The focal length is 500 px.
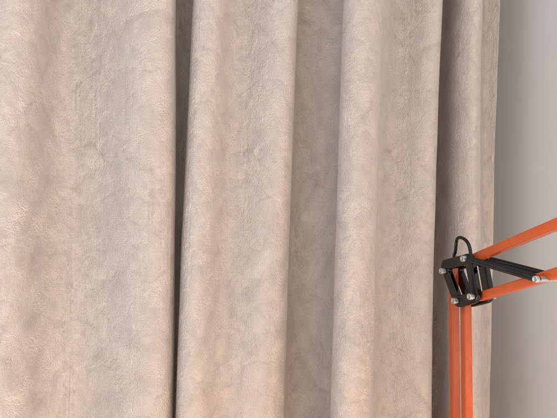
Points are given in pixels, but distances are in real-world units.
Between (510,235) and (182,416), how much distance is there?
1.66 ft

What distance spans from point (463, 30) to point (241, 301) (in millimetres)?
450

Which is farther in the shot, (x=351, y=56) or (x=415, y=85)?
(x=415, y=85)

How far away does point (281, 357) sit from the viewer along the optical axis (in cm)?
62

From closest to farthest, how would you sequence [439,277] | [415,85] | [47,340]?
1. [47,340]
2. [415,85]
3. [439,277]

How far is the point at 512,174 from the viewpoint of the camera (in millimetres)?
719

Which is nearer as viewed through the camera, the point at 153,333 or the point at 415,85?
the point at 153,333

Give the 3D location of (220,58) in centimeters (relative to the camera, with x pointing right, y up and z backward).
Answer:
(-7, 18, -60)

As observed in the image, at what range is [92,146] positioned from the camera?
586mm

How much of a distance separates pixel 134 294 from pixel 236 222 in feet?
0.48

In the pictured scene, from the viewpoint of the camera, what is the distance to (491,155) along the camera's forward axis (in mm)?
665

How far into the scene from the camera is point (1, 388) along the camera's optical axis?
51 centimetres

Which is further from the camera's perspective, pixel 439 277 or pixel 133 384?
pixel 439 277

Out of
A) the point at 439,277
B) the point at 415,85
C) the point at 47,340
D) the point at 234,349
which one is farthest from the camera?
the point at 439,277

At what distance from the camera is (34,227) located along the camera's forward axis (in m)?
0.54

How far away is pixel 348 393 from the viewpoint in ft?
1.90

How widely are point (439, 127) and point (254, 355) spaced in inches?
15.8

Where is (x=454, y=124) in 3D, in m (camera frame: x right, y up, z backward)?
(0.23, 0.11, -0.67)

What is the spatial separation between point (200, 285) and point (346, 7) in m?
0.37

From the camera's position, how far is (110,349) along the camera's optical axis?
0.58m

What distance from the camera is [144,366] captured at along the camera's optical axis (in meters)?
0.57

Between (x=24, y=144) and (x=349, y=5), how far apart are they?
1.30 feet

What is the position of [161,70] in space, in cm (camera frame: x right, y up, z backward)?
(-13, 16, -56)
